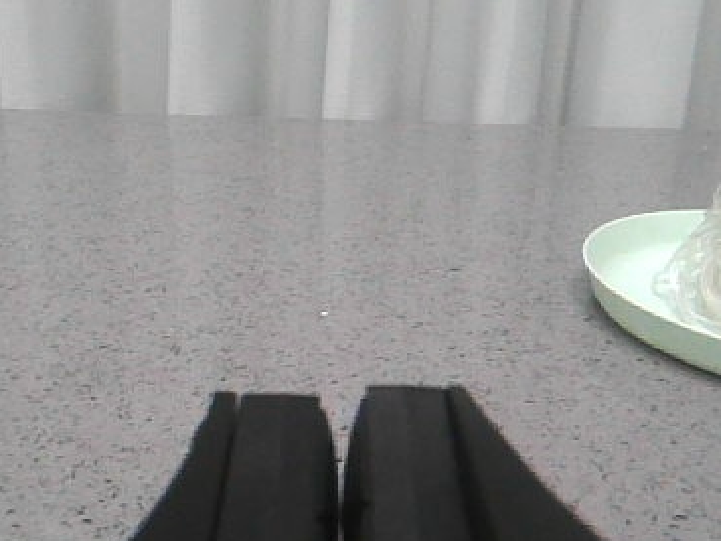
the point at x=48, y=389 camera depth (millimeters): 345
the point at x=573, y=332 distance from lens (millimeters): 413
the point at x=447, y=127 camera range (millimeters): 783
